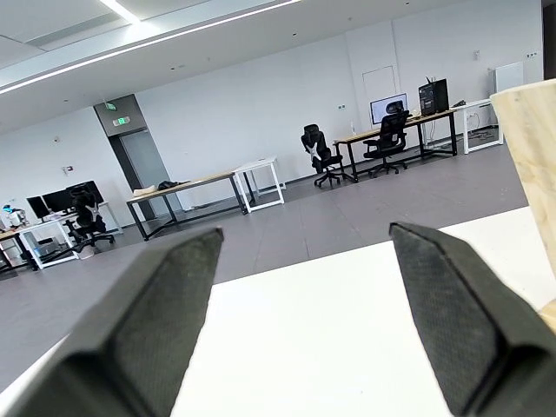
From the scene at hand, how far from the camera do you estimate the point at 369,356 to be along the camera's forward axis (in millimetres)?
301

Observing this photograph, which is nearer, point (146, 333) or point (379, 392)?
point (146, 333)

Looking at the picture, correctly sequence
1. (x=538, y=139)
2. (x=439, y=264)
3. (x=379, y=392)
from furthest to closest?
(x=379, y=392) > (x=538, y=139) > (x=439, y=264)

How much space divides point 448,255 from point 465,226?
548 millimetres

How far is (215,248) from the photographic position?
90 millimetres

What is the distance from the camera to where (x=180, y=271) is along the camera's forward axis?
2.73 inches

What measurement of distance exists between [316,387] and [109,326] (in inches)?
11.34

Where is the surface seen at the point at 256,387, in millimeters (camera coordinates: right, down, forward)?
(-40, 191, 303)

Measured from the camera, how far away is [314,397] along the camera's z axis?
272mm

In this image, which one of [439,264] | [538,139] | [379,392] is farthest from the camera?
[379,392]

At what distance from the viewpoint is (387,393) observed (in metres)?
0.256

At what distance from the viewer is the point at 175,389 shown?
0.219ft

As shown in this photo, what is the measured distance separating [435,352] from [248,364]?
32.0 centimetres

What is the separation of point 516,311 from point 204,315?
0.080 meters

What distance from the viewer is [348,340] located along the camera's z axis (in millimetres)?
332

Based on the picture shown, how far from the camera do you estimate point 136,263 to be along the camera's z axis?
6.4 centimetres

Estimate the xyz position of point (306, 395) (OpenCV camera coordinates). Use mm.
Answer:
(15, 183, 277)

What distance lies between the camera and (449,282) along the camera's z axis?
64mm

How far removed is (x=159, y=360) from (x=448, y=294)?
0.070 meters

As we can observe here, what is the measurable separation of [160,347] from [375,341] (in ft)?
1.024

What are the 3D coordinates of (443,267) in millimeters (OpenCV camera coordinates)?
(38, 11, 66)
